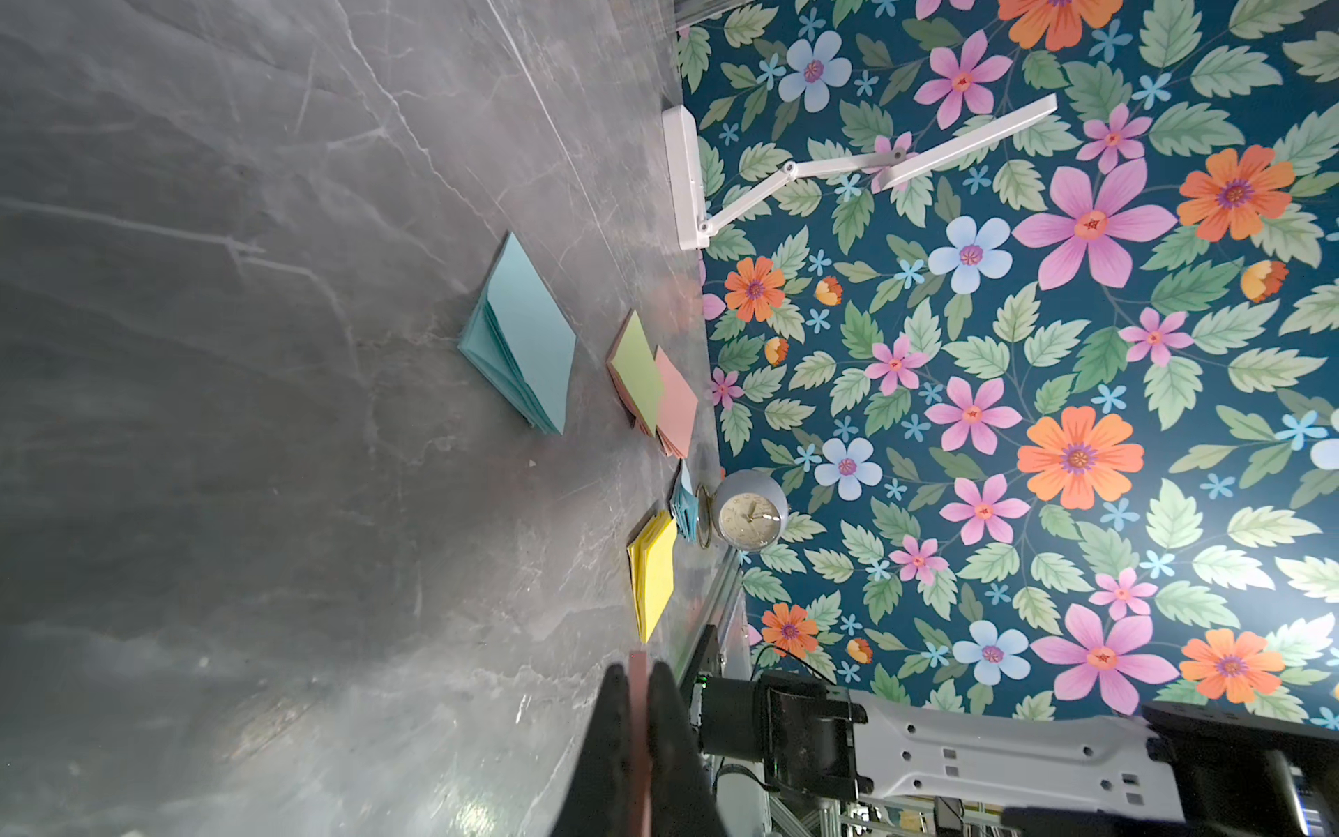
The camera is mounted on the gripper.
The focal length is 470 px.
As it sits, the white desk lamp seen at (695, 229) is 9.1 inches tall.
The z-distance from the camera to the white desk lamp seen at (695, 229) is 21.6 inches.
